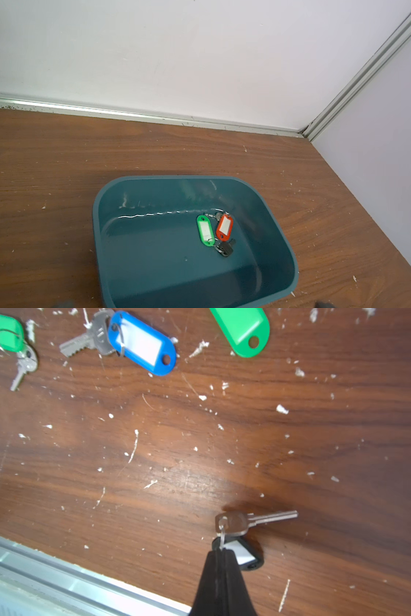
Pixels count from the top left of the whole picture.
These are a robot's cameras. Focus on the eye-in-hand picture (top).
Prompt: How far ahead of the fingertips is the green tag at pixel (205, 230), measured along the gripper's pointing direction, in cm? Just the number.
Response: 22.9

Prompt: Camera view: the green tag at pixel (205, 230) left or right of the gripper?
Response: right

